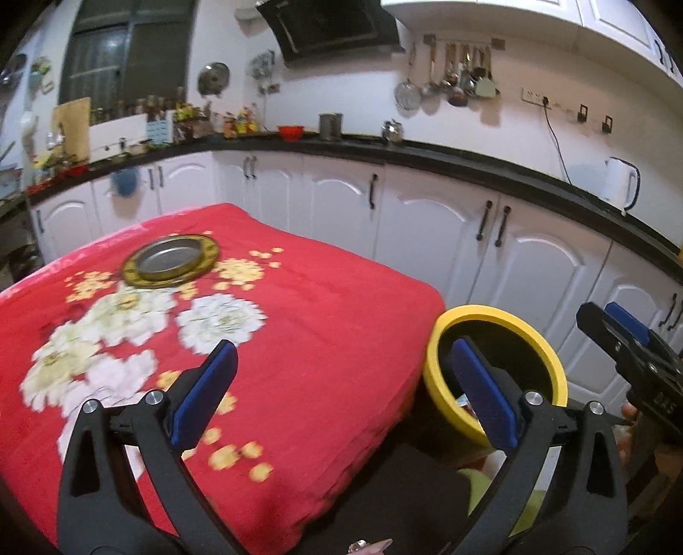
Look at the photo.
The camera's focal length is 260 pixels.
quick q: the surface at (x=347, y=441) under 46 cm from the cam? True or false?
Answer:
True
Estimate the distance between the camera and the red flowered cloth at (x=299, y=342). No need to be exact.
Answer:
It's about 29 cm away.
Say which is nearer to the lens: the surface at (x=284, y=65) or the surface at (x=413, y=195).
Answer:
The closer one is the surface at (x=413, y=195).
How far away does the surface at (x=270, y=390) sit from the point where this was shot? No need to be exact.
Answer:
The depth is 23 cm.
